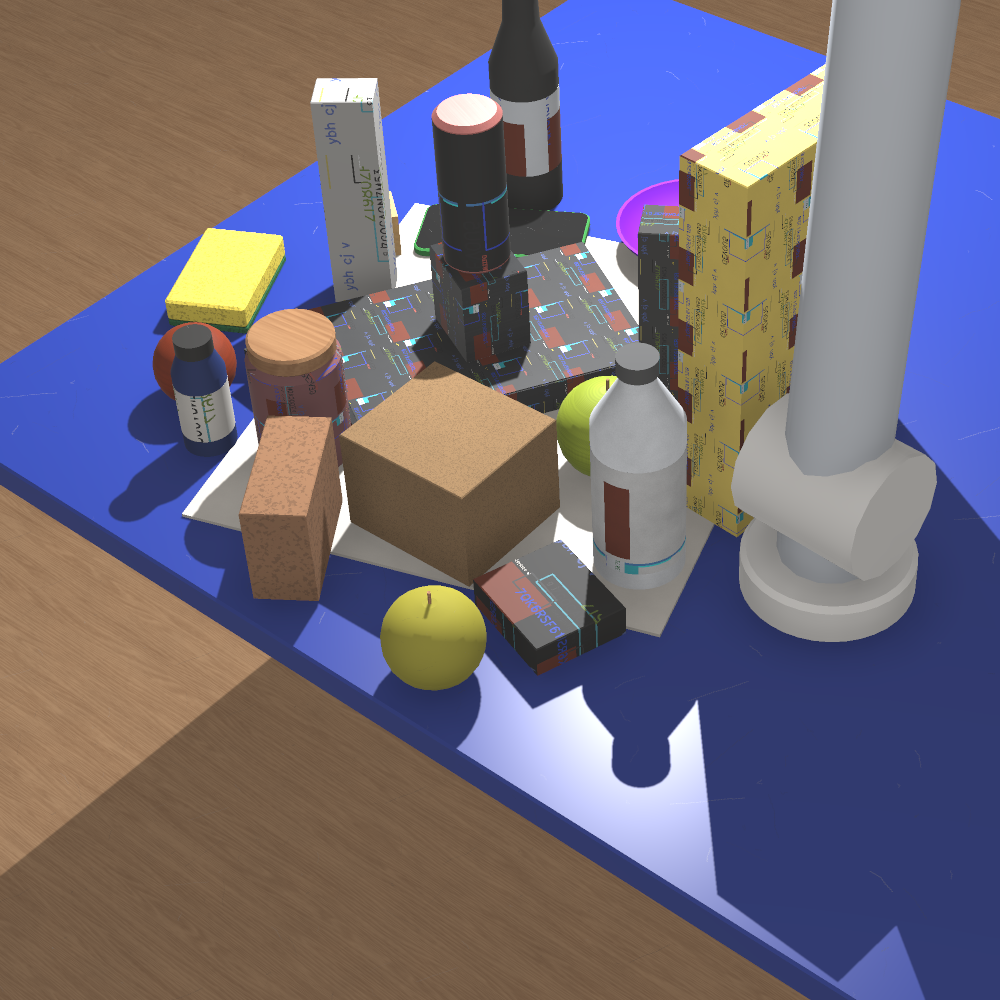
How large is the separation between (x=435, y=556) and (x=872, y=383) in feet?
1.17

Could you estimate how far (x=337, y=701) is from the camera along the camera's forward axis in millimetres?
2499

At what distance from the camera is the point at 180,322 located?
5.897ft

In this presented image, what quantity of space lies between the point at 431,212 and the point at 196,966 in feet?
2.81

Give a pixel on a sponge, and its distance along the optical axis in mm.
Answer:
[226,279], 1803 mm

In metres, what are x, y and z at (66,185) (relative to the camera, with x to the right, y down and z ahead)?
(-0.679, -0.492, 3.342)

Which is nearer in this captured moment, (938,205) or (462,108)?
(462,108)

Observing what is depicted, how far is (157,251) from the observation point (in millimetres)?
3197

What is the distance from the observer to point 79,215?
3279mm

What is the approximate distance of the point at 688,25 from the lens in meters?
2.13

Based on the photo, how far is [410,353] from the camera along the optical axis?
5.600 ft

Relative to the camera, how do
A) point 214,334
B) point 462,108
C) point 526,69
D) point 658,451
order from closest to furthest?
1. point 658,451
2. point 462,108
3. point 214,334
4. point 526,69

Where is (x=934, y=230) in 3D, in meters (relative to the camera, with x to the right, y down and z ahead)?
(0.376, -0.233, 1.849)

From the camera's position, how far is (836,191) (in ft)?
4.25

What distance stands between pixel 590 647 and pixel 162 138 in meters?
2.14

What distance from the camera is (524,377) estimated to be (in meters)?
1.68

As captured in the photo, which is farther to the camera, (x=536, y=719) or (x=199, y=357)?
(x=199, y=357)

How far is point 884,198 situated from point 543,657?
39.8 cm
